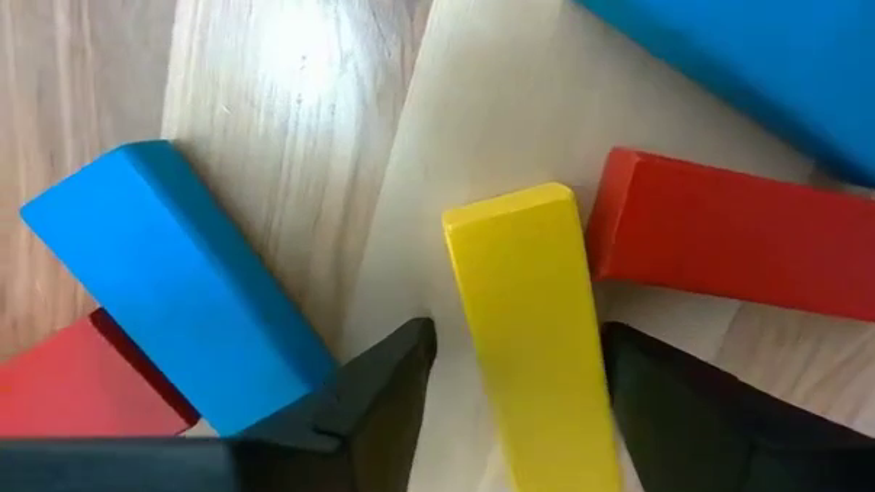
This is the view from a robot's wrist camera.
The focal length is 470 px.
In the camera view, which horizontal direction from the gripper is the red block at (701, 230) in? right
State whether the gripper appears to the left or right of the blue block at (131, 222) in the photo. right
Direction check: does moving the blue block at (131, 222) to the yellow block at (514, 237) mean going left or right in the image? right
